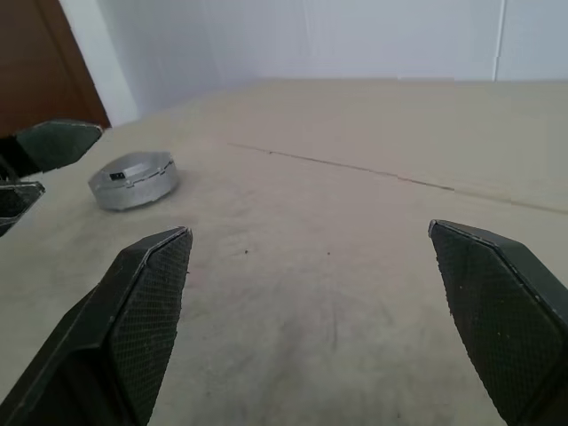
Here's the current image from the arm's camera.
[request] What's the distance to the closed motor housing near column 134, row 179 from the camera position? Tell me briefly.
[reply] 348 mm from the camera.
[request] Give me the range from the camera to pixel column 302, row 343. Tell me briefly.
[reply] 183 mm.
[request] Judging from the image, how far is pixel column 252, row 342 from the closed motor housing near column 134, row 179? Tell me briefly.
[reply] They're about 229 mm apart.
